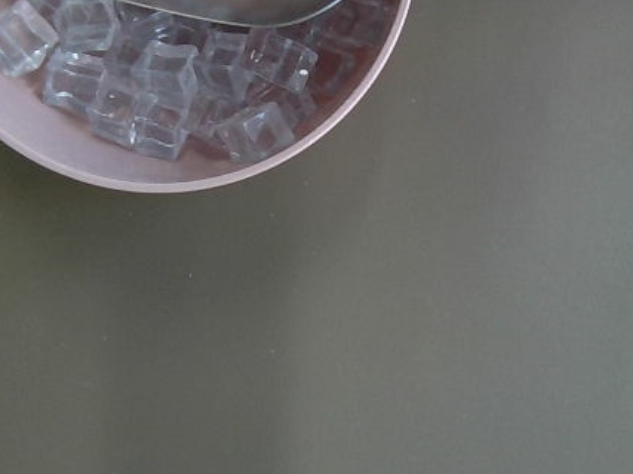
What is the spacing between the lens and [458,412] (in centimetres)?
35.3

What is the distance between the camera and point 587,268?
349 millimetres

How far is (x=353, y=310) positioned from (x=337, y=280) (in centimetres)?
1.7

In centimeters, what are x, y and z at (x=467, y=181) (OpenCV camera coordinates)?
(7.9, -2.9, 35.2)

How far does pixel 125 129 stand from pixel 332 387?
163 mm

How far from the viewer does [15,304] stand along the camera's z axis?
1.195 ft

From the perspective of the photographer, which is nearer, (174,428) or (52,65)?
(52,65)

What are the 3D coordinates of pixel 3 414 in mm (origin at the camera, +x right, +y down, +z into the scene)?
(-158, 90, 365)

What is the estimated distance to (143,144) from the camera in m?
0.316

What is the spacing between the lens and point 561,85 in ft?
1.143

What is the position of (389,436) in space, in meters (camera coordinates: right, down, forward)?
(0.037, 0.102, 0.356)

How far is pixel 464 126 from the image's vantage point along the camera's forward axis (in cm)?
35.1

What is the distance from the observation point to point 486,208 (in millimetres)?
351

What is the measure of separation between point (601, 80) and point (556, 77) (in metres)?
0.024

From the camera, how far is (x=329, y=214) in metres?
0.356

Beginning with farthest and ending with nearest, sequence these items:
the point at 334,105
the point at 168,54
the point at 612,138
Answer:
the point at 612,138 > the point at 168,54 > the point at 334,105

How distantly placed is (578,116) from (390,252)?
0.400 ft

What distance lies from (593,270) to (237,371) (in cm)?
19.1

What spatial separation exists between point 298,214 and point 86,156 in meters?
0.110

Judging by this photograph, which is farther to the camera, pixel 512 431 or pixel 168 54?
pixel 512 431

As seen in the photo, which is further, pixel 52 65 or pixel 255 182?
pixel 255 182

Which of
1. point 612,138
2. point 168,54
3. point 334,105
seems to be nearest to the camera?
point 334,105

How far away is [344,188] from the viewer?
13.98 inches
